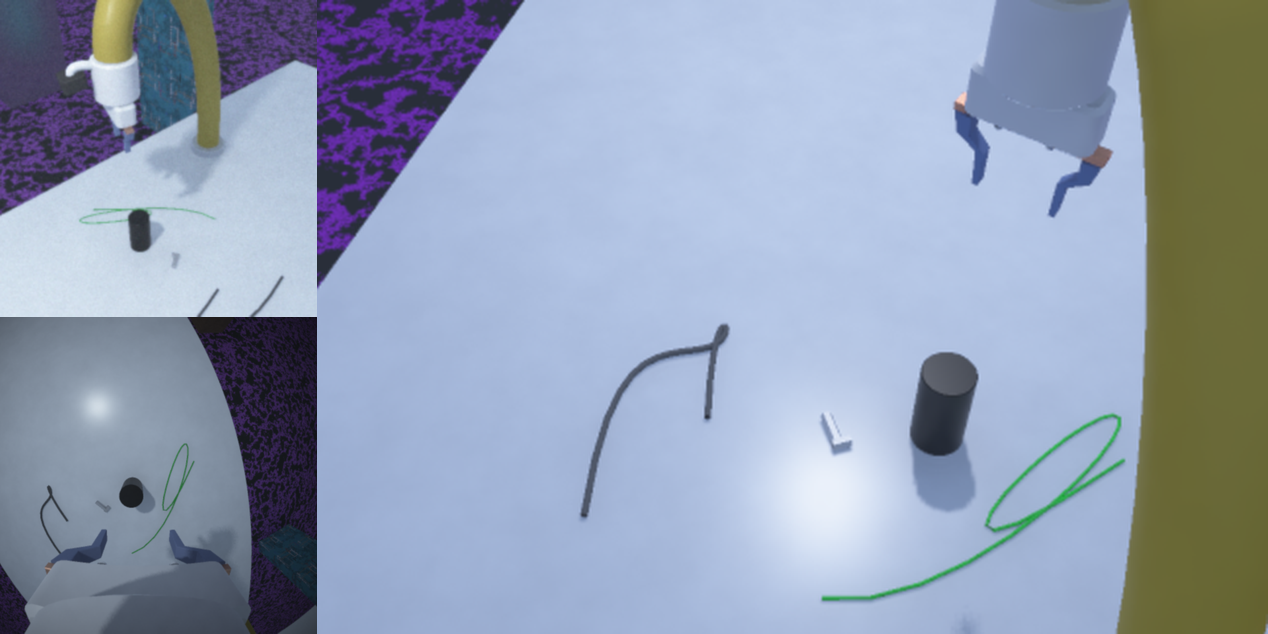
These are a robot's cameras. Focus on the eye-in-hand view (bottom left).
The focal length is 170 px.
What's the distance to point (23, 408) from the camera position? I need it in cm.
32.0 cm.
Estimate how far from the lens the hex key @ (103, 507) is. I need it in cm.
37.5 cm.
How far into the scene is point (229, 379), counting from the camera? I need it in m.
1.189 m.
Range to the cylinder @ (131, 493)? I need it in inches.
11.9 in.
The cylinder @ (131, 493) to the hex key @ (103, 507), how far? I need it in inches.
4.4 in.
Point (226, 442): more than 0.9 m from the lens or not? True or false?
False.
